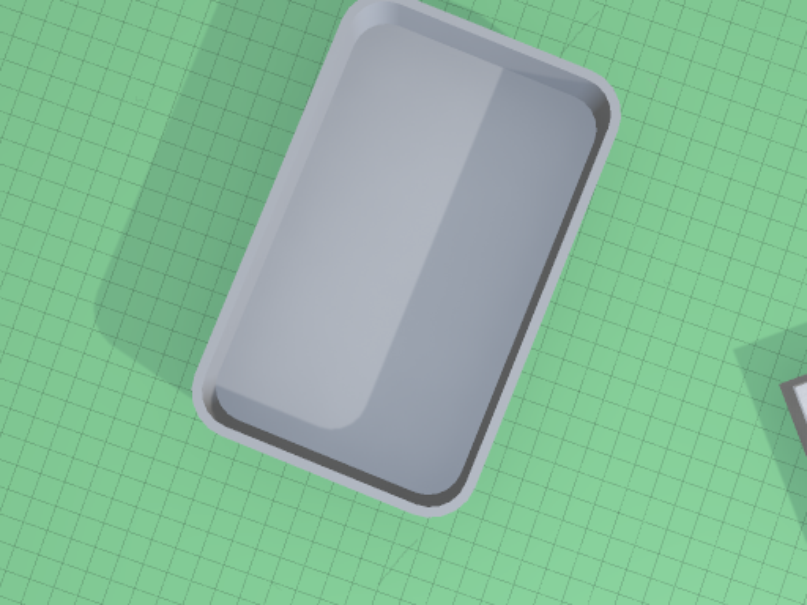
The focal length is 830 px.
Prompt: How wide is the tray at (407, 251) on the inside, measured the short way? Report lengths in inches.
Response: 3.4 inches.

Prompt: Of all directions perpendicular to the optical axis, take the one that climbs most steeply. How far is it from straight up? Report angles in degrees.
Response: 88 deg.

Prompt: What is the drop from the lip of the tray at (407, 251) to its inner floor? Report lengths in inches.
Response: 0.7 inches.

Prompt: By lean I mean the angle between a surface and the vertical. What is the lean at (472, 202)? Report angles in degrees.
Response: 90 deg.

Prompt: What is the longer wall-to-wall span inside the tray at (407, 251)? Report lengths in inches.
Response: 5.6 inches.

